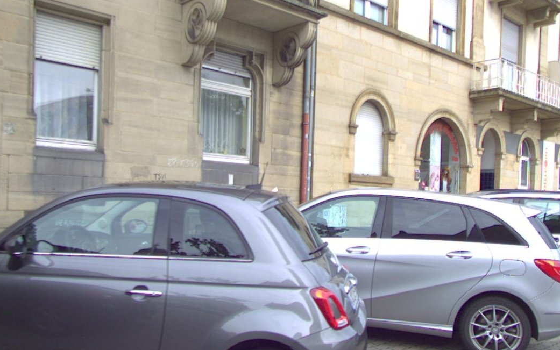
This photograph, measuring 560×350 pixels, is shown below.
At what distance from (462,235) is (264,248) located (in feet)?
9.31

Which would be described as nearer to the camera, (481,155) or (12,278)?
(12,278)

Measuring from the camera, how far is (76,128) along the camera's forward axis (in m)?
9.09

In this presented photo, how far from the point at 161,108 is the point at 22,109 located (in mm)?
2381

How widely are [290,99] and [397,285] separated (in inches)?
275

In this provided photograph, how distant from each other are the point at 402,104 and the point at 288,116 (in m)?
4.32

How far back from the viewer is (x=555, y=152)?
21543 mm

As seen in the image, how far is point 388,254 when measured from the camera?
532cm

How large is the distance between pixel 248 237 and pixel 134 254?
2.46 feet

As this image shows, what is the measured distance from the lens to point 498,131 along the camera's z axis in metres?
18.5

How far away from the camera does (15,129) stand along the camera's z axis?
7731 millimetres

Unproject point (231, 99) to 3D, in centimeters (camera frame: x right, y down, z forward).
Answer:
(-106, -156, 1159)

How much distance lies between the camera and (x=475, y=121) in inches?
672

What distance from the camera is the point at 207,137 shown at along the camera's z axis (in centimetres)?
1112

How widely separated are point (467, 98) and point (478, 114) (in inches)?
30.7

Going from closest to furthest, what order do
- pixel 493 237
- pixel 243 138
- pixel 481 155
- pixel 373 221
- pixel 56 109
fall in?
1. pixel 493 237
2. pixel 373 221
3. pixel 56 109
4. pixel 243 138
5. pixel 481 155

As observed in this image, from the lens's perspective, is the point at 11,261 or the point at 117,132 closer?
the point at 11,261

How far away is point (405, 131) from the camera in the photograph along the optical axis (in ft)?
48.1

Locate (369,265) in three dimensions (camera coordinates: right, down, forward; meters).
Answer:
(0.89, 0.87, 5.38)

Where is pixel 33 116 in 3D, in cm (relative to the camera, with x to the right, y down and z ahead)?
(-373, -85, 791)

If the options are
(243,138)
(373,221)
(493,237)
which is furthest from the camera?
(243,138)

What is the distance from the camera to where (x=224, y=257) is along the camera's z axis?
128 inches

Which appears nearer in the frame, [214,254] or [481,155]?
[214,254]
